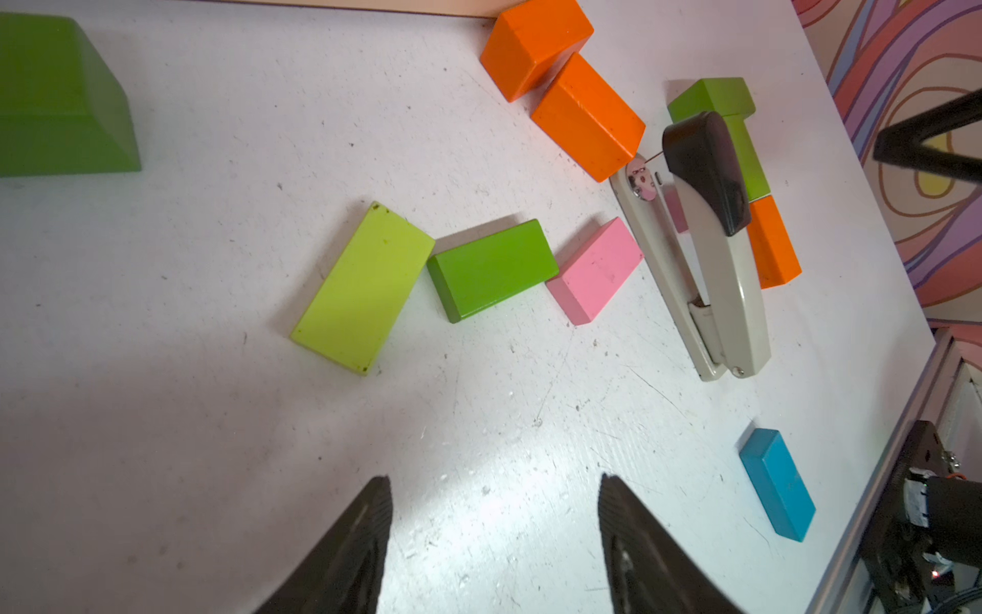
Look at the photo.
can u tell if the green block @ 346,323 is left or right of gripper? left
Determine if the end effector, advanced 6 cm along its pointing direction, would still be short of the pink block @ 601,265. yes
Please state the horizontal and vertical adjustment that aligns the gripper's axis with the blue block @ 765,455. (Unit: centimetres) right 17.4 cm, then down 9.2 cm
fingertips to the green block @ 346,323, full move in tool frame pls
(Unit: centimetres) left 5.4 cm, then up 2.4 cm, then forward 4.8 cm
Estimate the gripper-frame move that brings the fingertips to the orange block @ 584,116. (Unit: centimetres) right 5.1 cm, then up 8.8 cm, then forward 15.0 cm
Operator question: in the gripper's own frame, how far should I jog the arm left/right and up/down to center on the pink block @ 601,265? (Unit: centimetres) right 5.9 cm, then up 2.0 cm
